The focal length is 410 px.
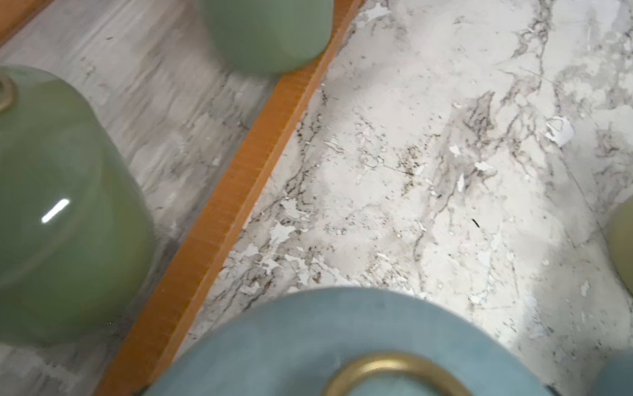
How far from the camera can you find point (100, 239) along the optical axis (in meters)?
0.141

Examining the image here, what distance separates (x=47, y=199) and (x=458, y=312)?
18.2 cm

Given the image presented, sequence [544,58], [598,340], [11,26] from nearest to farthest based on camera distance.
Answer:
1. [598,340]
2. [11,26]
3. [544,58]

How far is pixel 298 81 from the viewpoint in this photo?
0.764 ft

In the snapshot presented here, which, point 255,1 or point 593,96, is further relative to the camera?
point 593,96

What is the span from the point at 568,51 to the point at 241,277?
288mm

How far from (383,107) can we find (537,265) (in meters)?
0.125

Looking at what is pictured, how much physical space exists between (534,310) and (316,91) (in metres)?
0.171

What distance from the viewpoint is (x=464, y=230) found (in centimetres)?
23.0

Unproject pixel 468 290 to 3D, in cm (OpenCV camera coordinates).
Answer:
(8.1, 4.5, 21.6)

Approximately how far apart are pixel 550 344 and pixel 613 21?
269mm

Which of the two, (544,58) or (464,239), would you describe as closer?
(464,239)

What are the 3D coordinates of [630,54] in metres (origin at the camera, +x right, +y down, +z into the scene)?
(0.251, -0.107, 0.306)

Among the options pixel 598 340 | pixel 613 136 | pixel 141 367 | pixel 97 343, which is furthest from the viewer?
pixel 613 136

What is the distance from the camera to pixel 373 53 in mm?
279

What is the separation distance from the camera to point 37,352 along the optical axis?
18.5 cm

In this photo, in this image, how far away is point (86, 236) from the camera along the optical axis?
13.3cm

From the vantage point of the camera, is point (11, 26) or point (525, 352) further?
point (11, 26)

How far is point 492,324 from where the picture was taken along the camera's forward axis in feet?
0.690

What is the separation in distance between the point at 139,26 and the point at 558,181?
0.281m

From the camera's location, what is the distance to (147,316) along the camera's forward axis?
0.177 metres

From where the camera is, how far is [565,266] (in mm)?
227

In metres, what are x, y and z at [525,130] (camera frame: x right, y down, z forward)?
(0.140, -0.042, 0.264)
